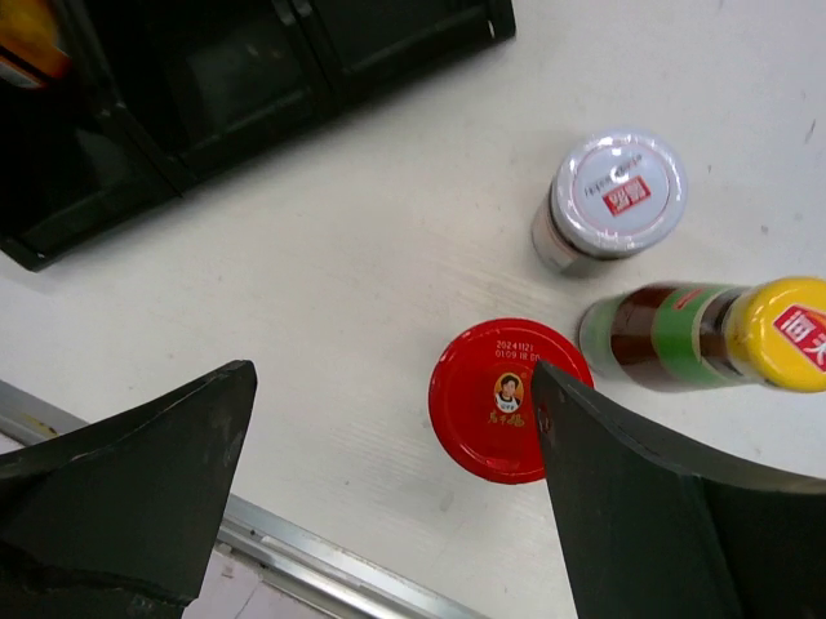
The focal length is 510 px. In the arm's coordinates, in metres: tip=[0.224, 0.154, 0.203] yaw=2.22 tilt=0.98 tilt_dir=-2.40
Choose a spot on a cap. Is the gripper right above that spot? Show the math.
Cap: at (480, 405)
Going straight down, the gripper lands at: (439, 367)
Error right in the picture ≈ 0.026 m
Error up in the picture ≈ -0.014 m
Picture right, in the arm's axes = (cos(yaw), sin(yaw)) = (cos(2.22), sin(2.22)) = (-0.605, 0.797)
Picture up, in the arm's axes = (-sin(yaw), cos(yaw)) = (-0.797, -0.605)
Move = error right · picture right + error up · picture up = 0.026 · (-0.605, 0.797) + (-0.014) · (-0.797, -0.605) = (-0.005, 0.029) m
New position = tip + move = (0.224, 0.154) + (-0.005, 0.029) = (0.219, 0.183) m
Length of the move = √((-0.005)² + 0.029²) = 0.029 m
Lined up (within 0.02 m)? 0.029 ≥ 0.02, so no
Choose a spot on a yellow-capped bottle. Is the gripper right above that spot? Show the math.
Yellow-capped bottle: at (669, 335)
Going straight down, the gripper lands at: (439, 367)
Error right in the picture ≈ 0.097 m
Error up in the picture ≈ 0.014 m
Picture right, in the arm's axes = (cos(yaw), sin(yaw)) = (cos(2.22), sin(2.22)) = (-0.605, 0.797)
Picture up, in the arm's axes = (-sin(yaw), cos(yaw)) = (-0.797, -0.605)
Move = error right · picture right + error up · picture up = 0.097 · (-0.605, 0.797) + 0.014 · (-0.797, -0.605) = (-0.070, 0.069) m
New position = tip + move = (0.224, 0.154) + (-0.070, 0.069) = (0.154, 0.223) m
Length of the move = √((-0.070)² + 0.069²) = 0.098 m
Lined up (within 0.02 m)? 0.098 ≥ 0.02, so no
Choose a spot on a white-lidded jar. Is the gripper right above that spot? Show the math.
White-lidded jar: at (617, 194)
Going straight down, the gripper lands at: (439, 367)
Error right in the picture ≈ 0.091 m
Error up in the picture ≈ 0.083 m
Picture right, in the arm's axes = (cos(yaw), sin(yaw)) = (cos(2.22), sin(2.22)) = (-0.605, 0.797)
Picture up, in the arm's axes = (-sin(yaw), cos(yaw)) = (-0.797, -0.605)
Move = error right · picture right + error up · picture up = 0.091 · (-0.605, 0.797) + 0.083 · (-0.797, -0.605) = (-0.121, 0.022) m
New position = tip + move = (0.224, 0.154) + (-0.121, 0.022) = (0.103, 0.176) m
Length of the move = √((-0.121)² + 0.022²) = 0.123 m
Lined up (within 0.02 m)? 0.123 ≥ 0.02, so no
